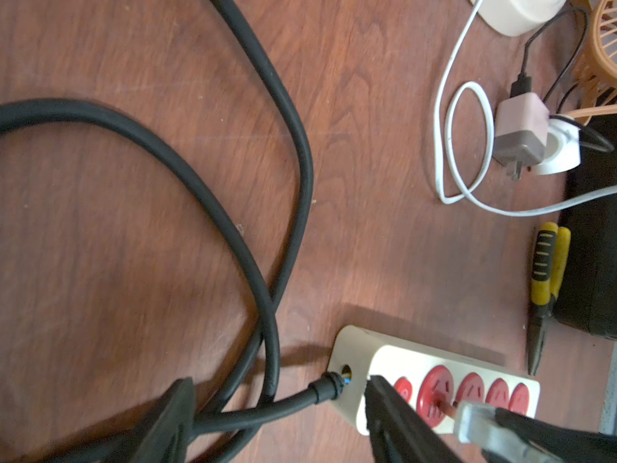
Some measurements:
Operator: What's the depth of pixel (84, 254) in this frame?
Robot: I'd say 0.084 m.
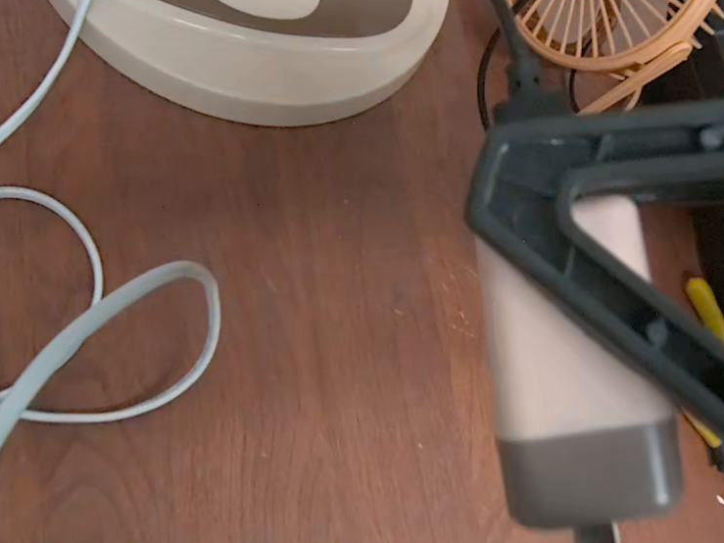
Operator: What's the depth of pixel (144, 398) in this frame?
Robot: I'd say 0.277 m.
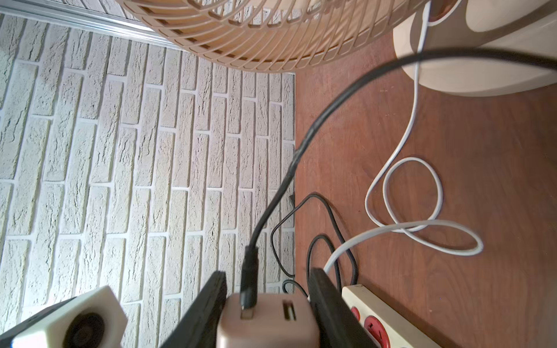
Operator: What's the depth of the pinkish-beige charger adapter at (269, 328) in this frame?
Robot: I'd say 0.061 m.
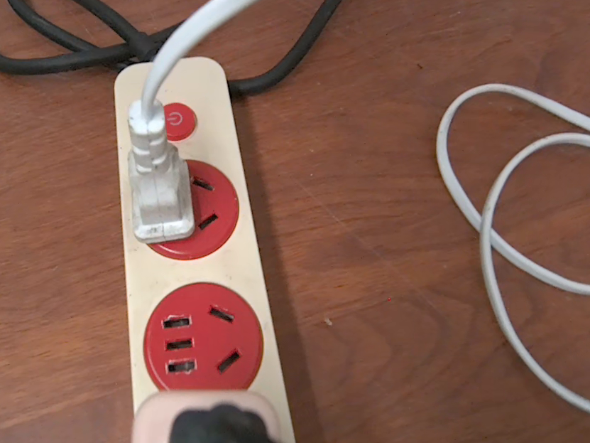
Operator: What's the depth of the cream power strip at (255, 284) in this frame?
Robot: I'd say 0.153 m.
